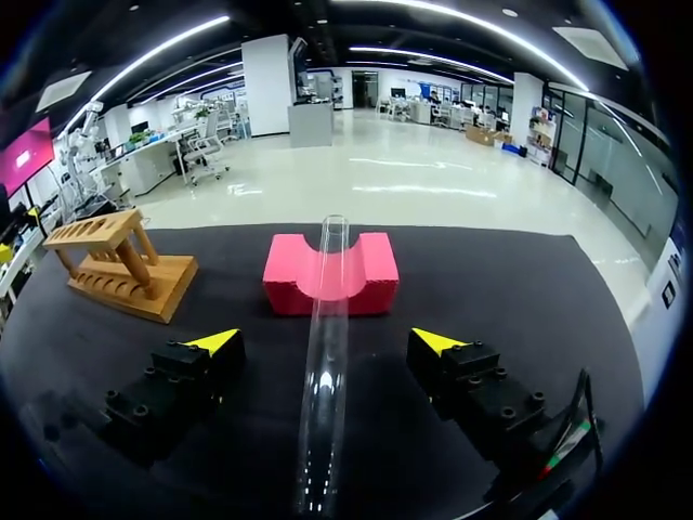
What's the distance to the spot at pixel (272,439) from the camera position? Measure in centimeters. about 8.7 cm
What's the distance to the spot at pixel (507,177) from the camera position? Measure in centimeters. about 269.8 cm
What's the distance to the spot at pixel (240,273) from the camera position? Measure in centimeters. about 18.4 cm
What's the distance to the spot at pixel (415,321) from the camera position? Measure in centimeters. about 14.4 cm
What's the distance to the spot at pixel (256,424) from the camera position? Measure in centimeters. about 9.3 cm
